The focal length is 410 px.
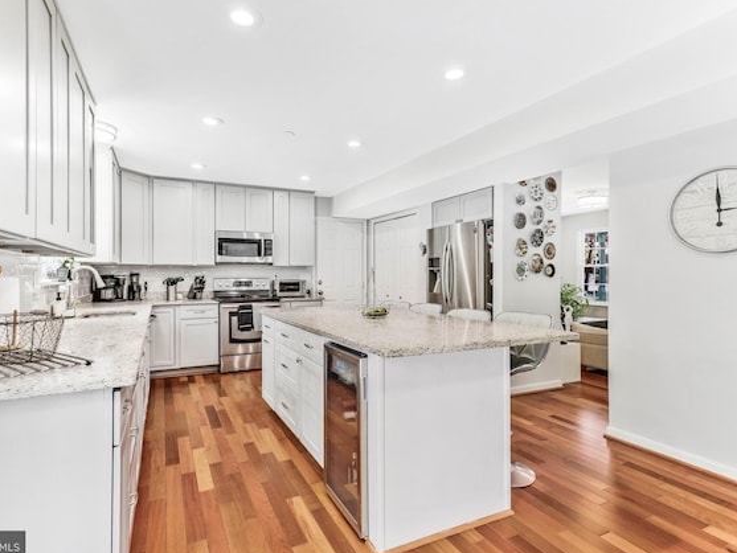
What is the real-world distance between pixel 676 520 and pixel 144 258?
5.21m

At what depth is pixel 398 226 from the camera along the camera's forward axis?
18.5 ft

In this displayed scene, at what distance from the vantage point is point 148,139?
3527 mm

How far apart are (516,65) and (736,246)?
5.56 ft

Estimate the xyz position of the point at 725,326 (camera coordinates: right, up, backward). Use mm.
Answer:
(2174, -303, -2552)

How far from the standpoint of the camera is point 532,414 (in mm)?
3555

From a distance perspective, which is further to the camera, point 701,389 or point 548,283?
point 548,283

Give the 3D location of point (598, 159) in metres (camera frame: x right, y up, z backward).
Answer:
(1.69, 0.86, -3.06)

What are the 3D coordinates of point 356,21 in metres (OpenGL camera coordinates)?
(-0.06, 1.20, -1.94)

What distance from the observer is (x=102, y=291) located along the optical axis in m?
4.61

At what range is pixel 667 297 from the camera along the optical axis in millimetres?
2854

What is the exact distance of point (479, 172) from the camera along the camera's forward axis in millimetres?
3426

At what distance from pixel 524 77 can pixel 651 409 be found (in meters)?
2.41

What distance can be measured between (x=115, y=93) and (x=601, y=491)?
3812 millimetres

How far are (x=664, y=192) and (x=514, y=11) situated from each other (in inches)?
71.1

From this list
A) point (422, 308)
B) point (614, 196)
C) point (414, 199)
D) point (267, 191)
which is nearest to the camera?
point (614, 196)

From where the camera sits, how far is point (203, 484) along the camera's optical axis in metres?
2.33

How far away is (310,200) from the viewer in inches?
229

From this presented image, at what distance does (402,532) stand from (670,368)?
7.26 ft

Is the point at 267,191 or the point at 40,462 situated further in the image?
the point at 267,191

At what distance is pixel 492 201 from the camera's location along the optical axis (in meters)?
4.07

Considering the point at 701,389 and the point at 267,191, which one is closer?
the point at 701,389

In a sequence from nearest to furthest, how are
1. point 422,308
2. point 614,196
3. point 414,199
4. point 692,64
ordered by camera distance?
point 692,64 < point 614,196 < point 422,308 < point 414,199
